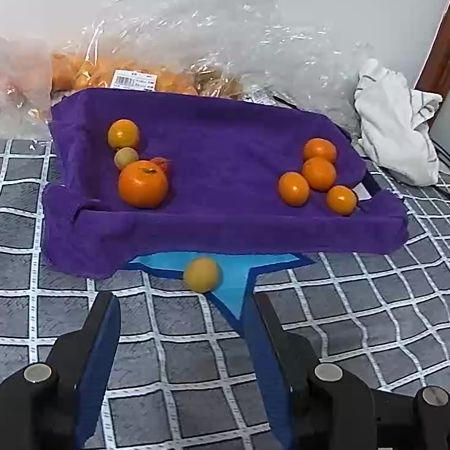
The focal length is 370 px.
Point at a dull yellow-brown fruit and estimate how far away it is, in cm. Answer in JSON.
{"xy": [203, 275], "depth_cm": 26.8}
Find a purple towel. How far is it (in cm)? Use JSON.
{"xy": [226, 150], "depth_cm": 42.0}
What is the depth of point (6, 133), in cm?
35.3
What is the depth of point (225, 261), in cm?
30.5
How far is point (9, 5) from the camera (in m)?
0.43
